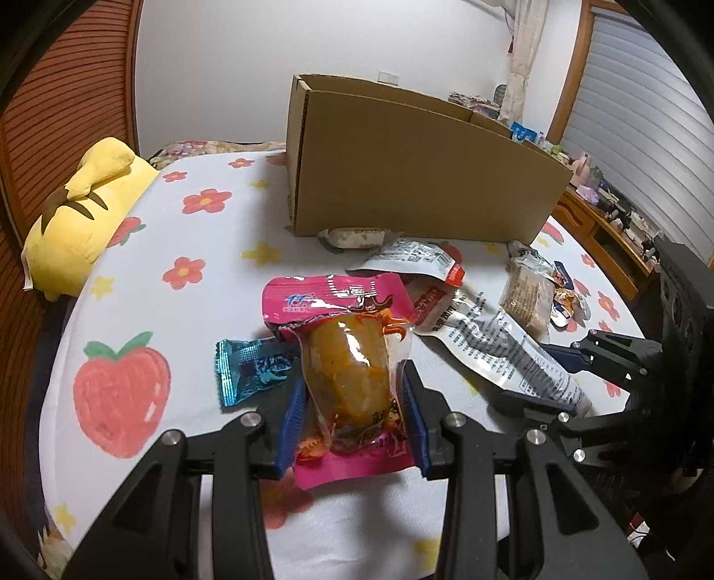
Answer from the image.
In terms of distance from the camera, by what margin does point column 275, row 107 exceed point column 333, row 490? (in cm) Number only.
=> 145.9
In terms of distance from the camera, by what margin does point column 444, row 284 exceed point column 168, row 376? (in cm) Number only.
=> 6.4
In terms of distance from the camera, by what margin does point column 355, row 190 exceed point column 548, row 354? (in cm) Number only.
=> 4.9
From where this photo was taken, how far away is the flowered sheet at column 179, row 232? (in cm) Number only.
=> 20.6
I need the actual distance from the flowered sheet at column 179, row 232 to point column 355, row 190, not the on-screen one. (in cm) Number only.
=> 16.1
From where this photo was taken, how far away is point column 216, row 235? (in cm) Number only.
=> 21.1
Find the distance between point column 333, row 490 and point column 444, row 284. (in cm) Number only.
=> 15.1
